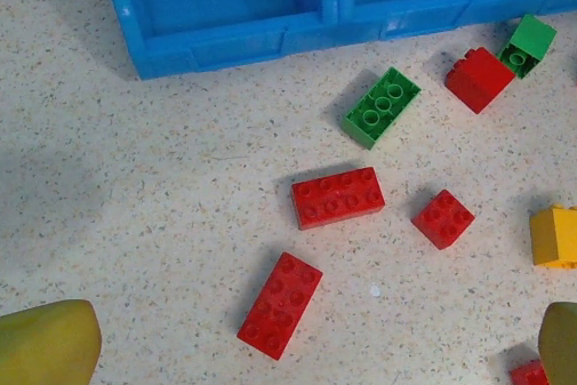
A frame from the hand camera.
At its longest, the red lego seen at (x=280, y=304) measures roughly 6.3 centimeters.
The real width of the red lego seen at (x=280, y=304) is roughly 3.1 centimeters.
The direct distance between the green lego seen at (x=381, y=105) and the red lego seen at (x=280, y=304) works out to 17.2 centimeters.
Ranking the green lego seen at (x=381, y=105) and the red lego seen at (x=280, y=304) by depth, the farther comes out as the green lego.
